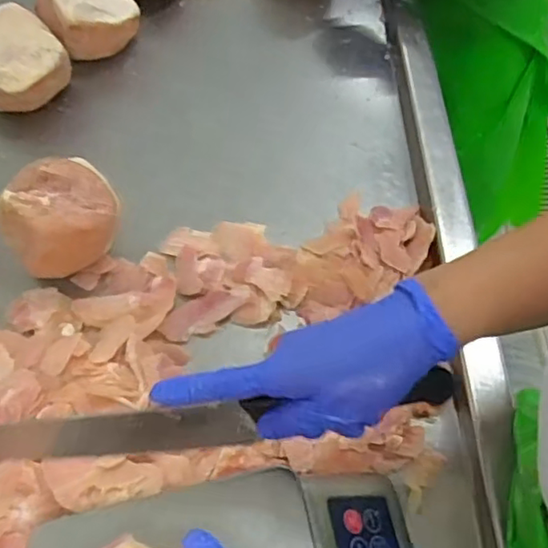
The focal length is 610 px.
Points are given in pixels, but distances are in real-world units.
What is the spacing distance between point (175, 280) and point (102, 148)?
22.9cm

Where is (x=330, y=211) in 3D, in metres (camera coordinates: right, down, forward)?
(0.064, -0.073, 0.682)

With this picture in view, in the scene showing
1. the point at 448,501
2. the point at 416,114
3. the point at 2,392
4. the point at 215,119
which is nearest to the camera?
the point at 448,501

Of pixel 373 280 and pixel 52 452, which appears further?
pixel 373 280

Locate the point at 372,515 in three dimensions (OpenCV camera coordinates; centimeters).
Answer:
(7.4, 17.8, 46.5)

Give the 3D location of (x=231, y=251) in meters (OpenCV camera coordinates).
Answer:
(-0.045, -0.026, 0.656)

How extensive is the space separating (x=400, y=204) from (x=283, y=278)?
16.2cm

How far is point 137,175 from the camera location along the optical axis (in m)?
0.726

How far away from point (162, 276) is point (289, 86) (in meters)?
0.326

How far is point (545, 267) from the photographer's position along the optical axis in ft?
1.133

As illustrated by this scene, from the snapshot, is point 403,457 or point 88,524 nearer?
point 88,524

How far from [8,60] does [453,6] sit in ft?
1.937

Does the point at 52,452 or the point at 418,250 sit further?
the point at 418,250

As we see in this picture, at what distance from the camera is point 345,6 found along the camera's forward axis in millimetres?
849

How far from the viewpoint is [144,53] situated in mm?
845

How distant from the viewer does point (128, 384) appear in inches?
22.10

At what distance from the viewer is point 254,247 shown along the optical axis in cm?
64.6

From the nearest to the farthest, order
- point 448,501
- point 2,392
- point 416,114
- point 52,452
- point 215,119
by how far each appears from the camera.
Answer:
point 52,452 < point 448,501 < point 2,392 < point 416,114 < point 215,119

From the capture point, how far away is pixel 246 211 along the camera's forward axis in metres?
0.693

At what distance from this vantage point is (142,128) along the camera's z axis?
768 mm

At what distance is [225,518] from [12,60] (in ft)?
1.997

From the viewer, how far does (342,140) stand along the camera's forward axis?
2.360 ft

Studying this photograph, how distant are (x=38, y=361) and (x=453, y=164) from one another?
45.8 centimetres
